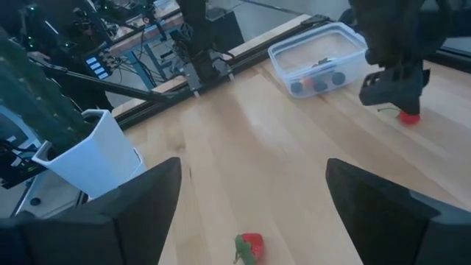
How far do I shift left or right to line up with the white pot located at column 101, row 162?
A: right by 237 millimetres
B: left by 237 millimetres
B
What forward advance puts the fingertips level with the red strawberry located at column 249, row 241?
A: 115 millimetres
B: 39 millimetres
C: 80 millimetres
D: 56 millimetres
A
How far in front of the tool tip does the white pot located at column 101, row 162 sit along the approach axis, ignoring sideways offset?
A: 259 millimetres
B: 389 millimetres
C: 115 millimetres
D: 173 millimetres
A
